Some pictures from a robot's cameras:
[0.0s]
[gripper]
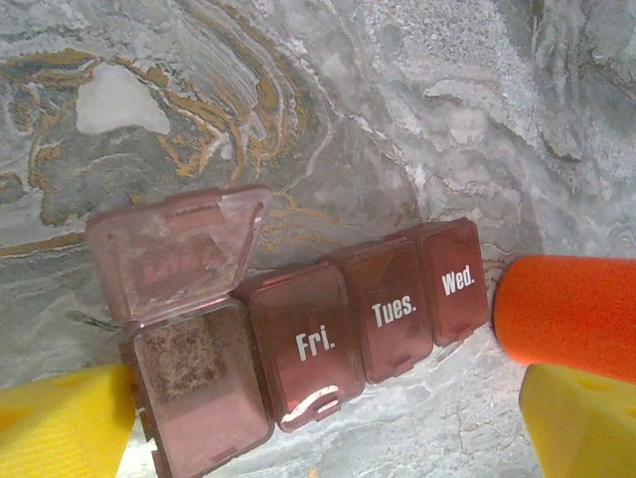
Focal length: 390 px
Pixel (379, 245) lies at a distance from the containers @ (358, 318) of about 0.023 m.
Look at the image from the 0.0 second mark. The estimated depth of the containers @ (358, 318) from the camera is 0.111 m.
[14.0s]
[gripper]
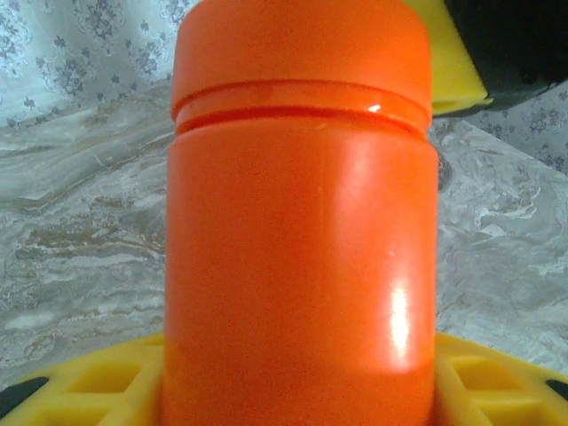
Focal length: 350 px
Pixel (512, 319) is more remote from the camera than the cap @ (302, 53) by 0.305 m.
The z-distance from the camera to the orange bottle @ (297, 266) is 0.052 m.
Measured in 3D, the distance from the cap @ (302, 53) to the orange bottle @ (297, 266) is 0.032 m.
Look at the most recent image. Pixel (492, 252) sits 0.417 m from the camera.
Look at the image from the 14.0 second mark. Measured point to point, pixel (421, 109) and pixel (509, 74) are 0.065 m apart.
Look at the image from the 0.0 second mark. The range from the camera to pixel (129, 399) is 0.091 m.
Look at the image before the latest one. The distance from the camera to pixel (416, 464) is 0.155 m.
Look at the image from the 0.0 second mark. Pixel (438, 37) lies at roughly 0.157 m from the camera.
